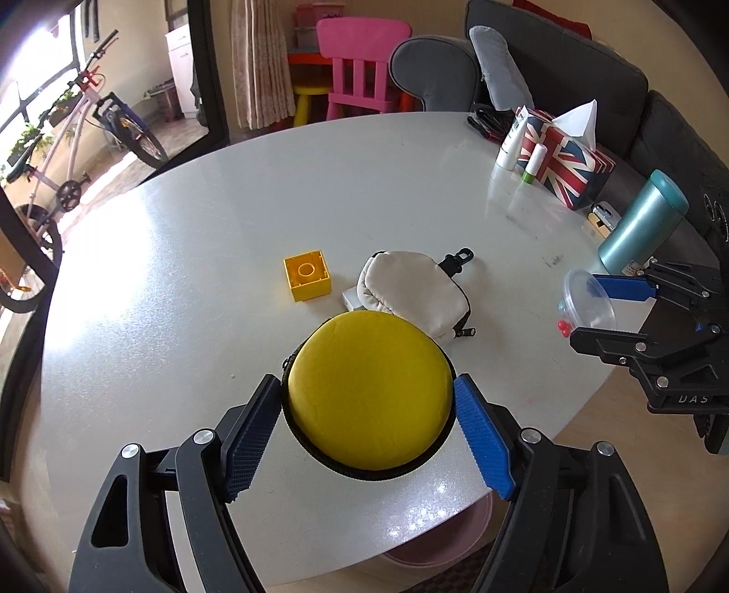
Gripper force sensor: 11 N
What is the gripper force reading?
The gripper force sensor reads 11 N.
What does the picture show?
A gripper holds a round yellow object over a glossy pale table with a small pouch, a yellow toy brick and other items on it, in a room with a dark sofa and a bicycle.
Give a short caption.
Gripper holding a round yellow object
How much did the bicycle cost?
Can't tell from the photo.
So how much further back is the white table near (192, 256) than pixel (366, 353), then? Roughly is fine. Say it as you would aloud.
Thirteen centimetres
